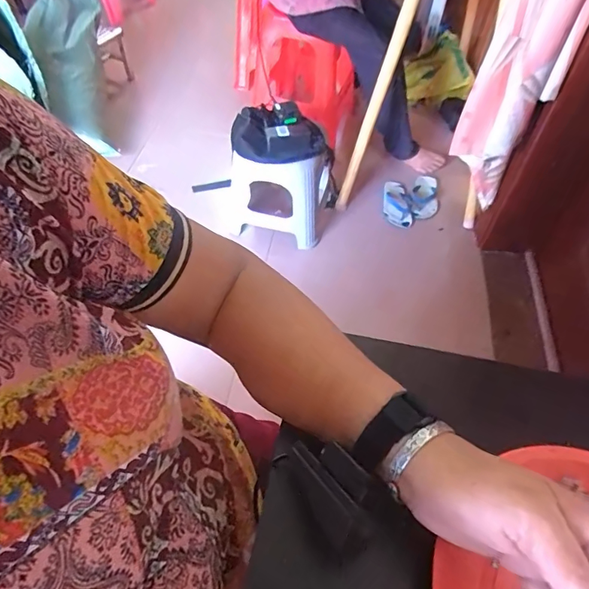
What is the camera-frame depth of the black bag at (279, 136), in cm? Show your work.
Edges: (230, 142), (321, 130)
Real size across the line of sight ≈ 27.2 cm
Size in pixels = √((321 - 230)² + (142 - 130)²) = 92 px
Focal length ≈ 440 px
Depth = focal length · real size / size in pixels = 440 · 27.2 / 92 = 130.1 cm
